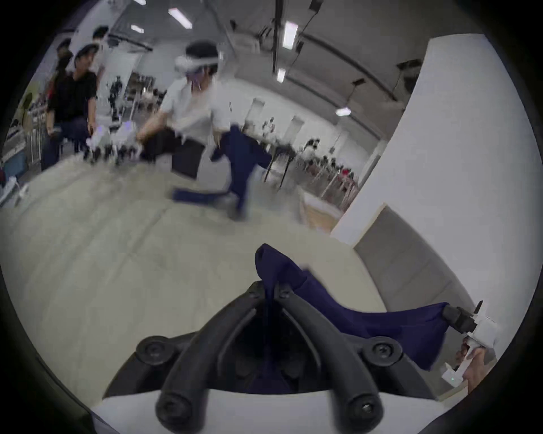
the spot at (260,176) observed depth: 317.9 cm.
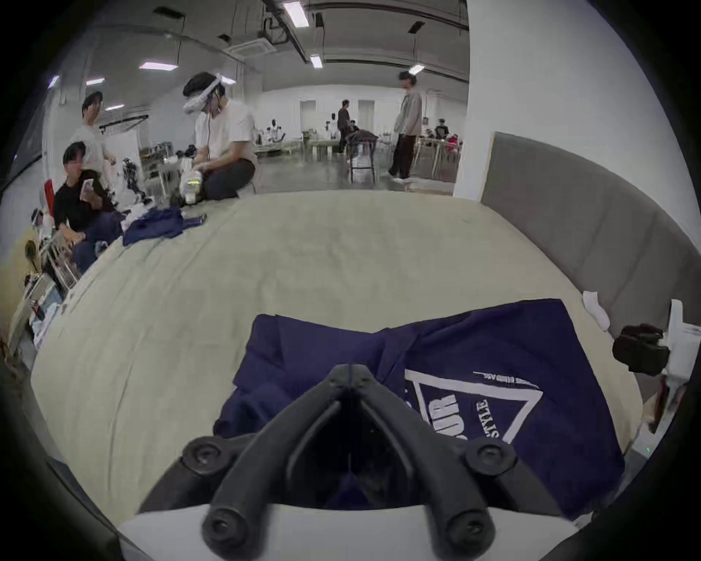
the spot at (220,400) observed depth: 19.9 cm.
